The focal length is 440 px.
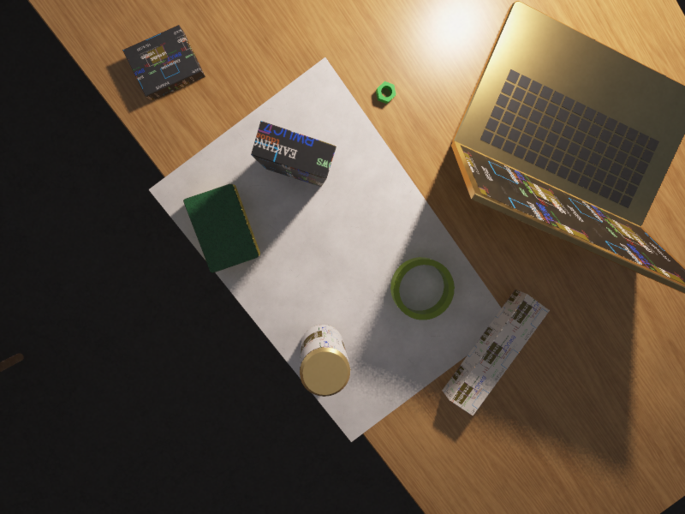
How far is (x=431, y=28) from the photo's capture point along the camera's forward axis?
0.66 m

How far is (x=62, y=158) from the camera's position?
1.50 meters

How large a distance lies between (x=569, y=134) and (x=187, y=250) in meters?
1.27

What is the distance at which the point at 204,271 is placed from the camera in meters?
1.57

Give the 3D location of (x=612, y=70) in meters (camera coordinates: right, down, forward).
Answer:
(0.408, -0.281, 0.671)

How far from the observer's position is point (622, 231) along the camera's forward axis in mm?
621

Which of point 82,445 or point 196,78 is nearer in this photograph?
point 196,78

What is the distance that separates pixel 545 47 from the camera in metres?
0.66

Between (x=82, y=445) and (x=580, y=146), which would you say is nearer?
(x=580, y=146)

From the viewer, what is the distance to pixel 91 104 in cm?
148.3

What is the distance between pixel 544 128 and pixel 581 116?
0.06 metres

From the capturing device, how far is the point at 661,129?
0.69m

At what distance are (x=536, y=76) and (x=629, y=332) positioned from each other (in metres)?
0.44

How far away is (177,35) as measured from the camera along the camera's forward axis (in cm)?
60.3

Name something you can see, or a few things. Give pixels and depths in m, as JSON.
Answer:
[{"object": "can", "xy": [324, 361], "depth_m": 0.571}, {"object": "box", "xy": [293, 153], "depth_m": 0.481}]

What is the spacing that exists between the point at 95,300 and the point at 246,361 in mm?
567

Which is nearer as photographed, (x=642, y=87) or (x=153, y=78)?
(x=153, y=78)

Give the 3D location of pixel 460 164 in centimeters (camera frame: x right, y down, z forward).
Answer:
(15.5, -12.3, 58.6)
